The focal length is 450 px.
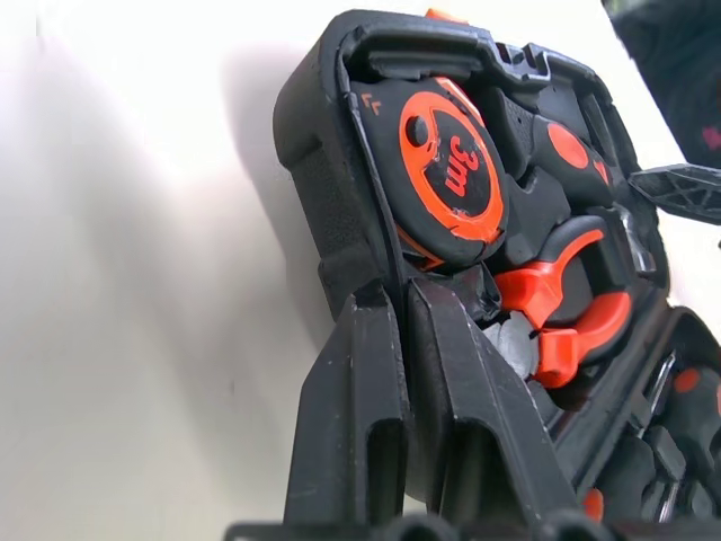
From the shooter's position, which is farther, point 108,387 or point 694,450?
point 694,450

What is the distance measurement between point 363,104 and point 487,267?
0.215 ft

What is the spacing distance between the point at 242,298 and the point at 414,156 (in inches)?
2.23

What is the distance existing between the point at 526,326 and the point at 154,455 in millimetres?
111

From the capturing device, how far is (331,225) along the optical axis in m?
0.11

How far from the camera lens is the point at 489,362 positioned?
6.8 cm

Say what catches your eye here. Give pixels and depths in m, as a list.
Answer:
- tape measure (452, 168): 0.118 m

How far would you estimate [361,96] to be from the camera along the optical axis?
0.11 metres

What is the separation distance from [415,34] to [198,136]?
0.218 ft

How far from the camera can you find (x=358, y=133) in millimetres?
98

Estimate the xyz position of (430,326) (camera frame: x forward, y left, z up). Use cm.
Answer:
(7.4, -1.2, -0.9)

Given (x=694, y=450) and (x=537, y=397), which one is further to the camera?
(x=694, y=450)

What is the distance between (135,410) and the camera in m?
0.09

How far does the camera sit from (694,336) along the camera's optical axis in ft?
0.68

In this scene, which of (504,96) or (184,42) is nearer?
(184,42)

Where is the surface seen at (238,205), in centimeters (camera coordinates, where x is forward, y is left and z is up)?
(12.4, 3.4, 1.8)

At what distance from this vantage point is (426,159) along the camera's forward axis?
0.370 ft

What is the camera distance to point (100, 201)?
4.06 inches
